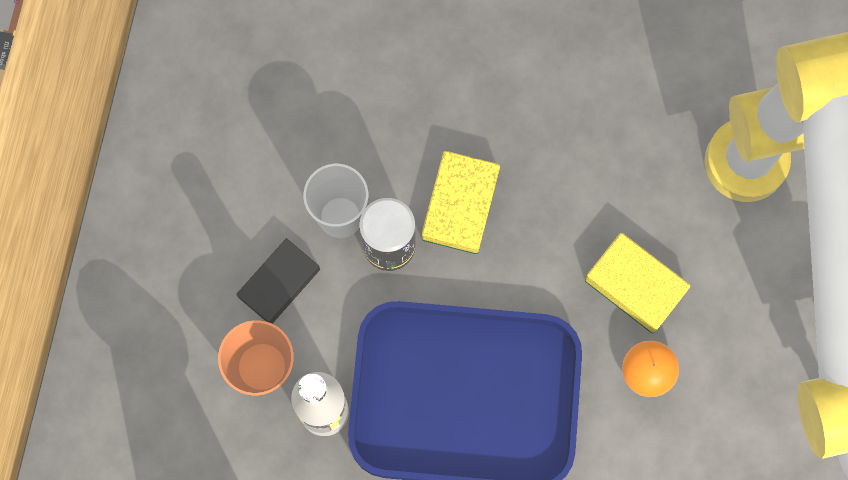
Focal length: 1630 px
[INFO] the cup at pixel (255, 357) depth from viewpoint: 2.0 m
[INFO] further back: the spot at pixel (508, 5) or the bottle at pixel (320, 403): the spot at pixel (508, 5)
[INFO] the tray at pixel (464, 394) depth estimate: 2.0 m
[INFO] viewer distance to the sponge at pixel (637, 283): 2.0 m
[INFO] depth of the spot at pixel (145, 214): 2.1 m
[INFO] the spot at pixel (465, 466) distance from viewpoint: 2.0 m
